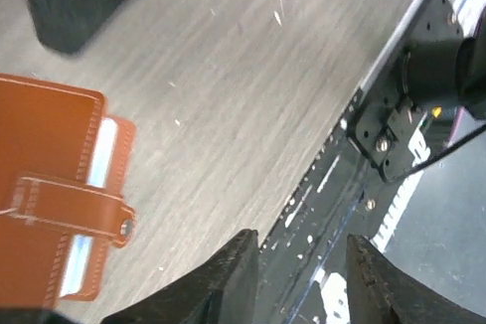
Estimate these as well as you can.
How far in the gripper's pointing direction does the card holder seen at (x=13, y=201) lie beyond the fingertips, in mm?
28
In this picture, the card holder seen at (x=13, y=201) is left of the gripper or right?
left
